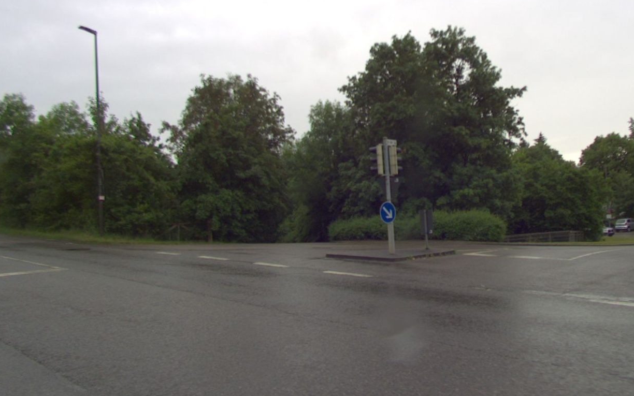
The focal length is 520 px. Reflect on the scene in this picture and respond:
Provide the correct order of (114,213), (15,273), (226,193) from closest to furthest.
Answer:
(15,273) → (114,213) → (226,193)

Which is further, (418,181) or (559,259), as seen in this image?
(418,181)

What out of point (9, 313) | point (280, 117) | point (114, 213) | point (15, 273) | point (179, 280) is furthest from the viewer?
point (280, 117)

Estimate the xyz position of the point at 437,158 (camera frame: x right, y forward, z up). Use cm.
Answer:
(715, 2999, 231)

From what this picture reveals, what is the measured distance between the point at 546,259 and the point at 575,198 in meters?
27.7

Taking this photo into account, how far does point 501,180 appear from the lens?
93.0ft

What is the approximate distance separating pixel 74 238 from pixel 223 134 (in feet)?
31.7

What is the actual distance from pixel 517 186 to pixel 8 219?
120 ft

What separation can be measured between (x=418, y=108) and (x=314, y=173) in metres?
11.5

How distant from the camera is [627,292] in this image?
27.2 ft

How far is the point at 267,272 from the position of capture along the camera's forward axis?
499 inches

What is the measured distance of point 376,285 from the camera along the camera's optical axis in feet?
33.5

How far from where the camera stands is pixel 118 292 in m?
10.1

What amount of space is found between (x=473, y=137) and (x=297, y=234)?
30518 mm

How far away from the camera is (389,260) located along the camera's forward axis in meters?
13.7

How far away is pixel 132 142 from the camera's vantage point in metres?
31.2

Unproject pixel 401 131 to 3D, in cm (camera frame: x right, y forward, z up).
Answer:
(545, 3298, 416)

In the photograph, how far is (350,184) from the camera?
31475 millimetres

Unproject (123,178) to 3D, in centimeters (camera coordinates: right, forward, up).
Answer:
(-972, 2759, 93)

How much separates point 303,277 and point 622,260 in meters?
8.54

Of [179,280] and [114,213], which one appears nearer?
[179,280]

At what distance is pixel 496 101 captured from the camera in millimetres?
30777

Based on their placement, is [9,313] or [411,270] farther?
[411,270]
